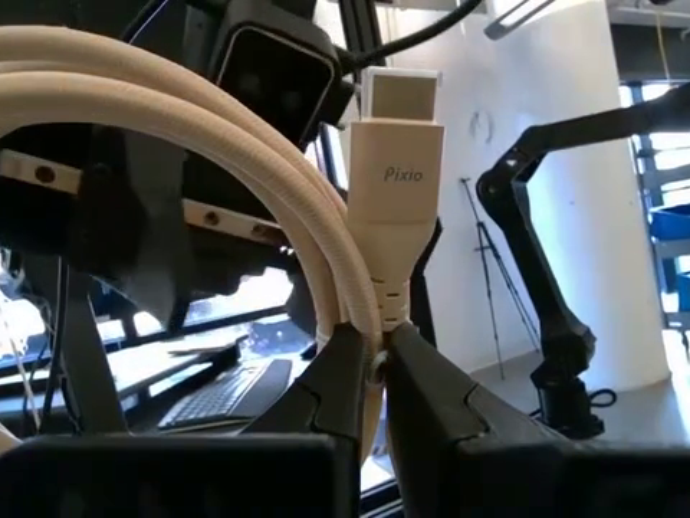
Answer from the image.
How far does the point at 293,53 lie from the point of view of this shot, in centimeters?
The camera is 18.4 centimeters from the point at 293,53.

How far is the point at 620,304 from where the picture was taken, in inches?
Around 105.5 inches.

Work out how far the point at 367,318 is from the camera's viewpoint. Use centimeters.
The depth is 10.0 centimeters.

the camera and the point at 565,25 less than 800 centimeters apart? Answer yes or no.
Yes

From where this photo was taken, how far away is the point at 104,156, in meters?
Its depth is about 0.162 meters.

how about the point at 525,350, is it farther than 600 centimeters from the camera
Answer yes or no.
No

